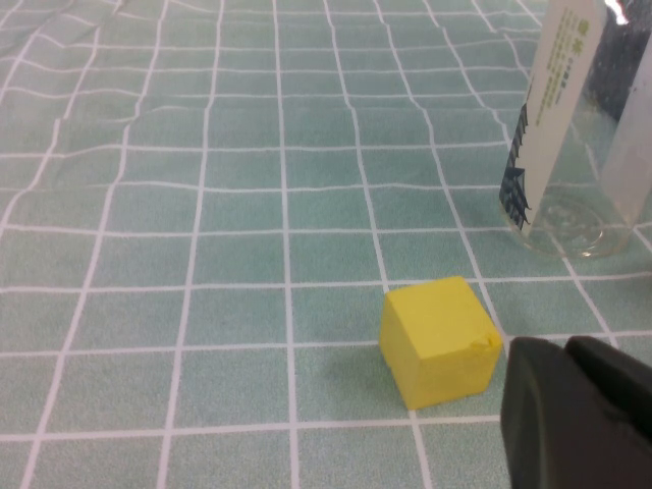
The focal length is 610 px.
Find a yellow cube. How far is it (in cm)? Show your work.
Pixel: (438, 341)
Edge pixels: (424, 283), (456, 398)
Apparent size = √((456 - 424)² + (398 - 283)²) = 119 px
Actual size ≈ 4.8 cm
Depth = focal length × actual size / apparent size = 610 × 4.8 / 119 = 24.6 cm
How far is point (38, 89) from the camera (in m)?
0.43
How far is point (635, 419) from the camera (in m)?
0.08
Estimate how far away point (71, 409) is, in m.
0.24
